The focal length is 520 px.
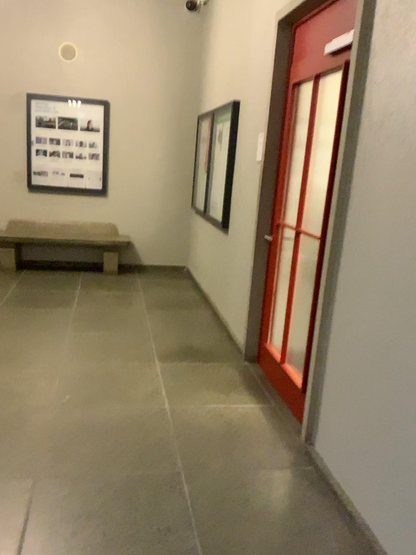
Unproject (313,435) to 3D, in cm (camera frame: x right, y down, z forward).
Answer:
(56, 84, 279)

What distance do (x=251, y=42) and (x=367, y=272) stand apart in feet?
9.18

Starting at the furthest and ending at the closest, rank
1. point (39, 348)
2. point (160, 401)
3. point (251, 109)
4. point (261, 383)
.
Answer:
point (251, 109), point (39, 348), point (261, 383), point (160, 401)

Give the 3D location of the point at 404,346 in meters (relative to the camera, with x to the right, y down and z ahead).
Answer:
(0.73, 0.26, 1.96)

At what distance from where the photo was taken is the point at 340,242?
2518mm

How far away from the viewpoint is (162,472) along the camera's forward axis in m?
2.52

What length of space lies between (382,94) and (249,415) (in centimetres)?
192

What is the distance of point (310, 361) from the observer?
9.11 ft

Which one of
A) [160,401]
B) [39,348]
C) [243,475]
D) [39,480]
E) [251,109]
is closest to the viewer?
[39,480]

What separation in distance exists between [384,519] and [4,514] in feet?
5.03

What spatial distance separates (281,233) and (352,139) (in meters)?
1.25

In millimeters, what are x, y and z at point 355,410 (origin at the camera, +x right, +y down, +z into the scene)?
(652, 591, 2329)

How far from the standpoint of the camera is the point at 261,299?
3.93 metres

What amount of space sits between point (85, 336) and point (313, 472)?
7.55ft

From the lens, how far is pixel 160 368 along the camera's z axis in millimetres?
3787

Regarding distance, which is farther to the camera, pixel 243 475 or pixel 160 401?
pixel 160 401

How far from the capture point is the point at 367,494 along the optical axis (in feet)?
7.16

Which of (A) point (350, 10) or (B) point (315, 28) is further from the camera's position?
(B) point (315, 28)

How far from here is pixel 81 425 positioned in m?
2.87

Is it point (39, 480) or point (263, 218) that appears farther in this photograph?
point (263, 218)

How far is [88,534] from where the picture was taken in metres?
2.06

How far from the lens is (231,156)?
479cm

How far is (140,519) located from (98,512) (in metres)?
0.18
